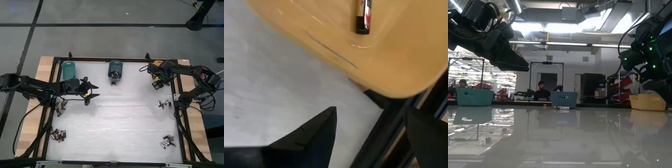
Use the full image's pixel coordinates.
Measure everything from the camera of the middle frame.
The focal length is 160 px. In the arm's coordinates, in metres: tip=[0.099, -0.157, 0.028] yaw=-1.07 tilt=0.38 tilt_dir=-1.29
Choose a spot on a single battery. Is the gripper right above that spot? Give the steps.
Single battery: pixel (364, 16)
Where the gripper would land: (348, 87)
Error right in the picture ≈ 0.009 m
Error up in the picture ≈ 0.061 m
Picture right, in the arm's axes = (cos(yaw), sin(yaw)) = (cos(-1.07), sin(-1.07)) = (0.480, -0.877)
Picture up, in the arm's axes = (-sin(yaw), cos(yaw)) = (0.877, 0.480)
Move = error right × picture right + error up × picture up = 0.009 × (0.480, -0.877) + 0.061 × (0.877, 0.480) = (0.058, 0.021) m
Goal = tip + move = (0.099, -0.157) + (0.058, 0.021) = (0.157, -0.136) m
Length of the move = √(0.058² + 0.021²) = 0.062 m
Lined up (within 0.02 m)? 0.062 ≥ 0.02, so no
